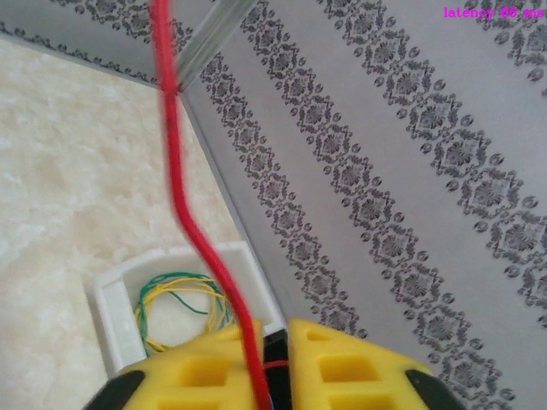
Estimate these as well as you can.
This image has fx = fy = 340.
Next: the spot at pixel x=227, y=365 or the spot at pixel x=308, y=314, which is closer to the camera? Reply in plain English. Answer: Closer: the spot at pixel x=227, y=365
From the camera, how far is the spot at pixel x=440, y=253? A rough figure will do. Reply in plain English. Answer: I'd estimate 0.43 m.
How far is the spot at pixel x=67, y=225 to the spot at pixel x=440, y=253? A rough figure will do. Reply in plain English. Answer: Around 0.45 m.
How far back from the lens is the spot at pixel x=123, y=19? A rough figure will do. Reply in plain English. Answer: 0.57 m or so.
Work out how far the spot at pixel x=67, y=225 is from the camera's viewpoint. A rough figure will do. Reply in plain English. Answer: The camera is 0.37 m from the spot at pixel x=67, y=225.
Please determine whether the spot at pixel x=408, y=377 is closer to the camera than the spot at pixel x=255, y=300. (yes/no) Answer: yes
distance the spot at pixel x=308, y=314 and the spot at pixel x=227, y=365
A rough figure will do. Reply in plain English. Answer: 0.50 m
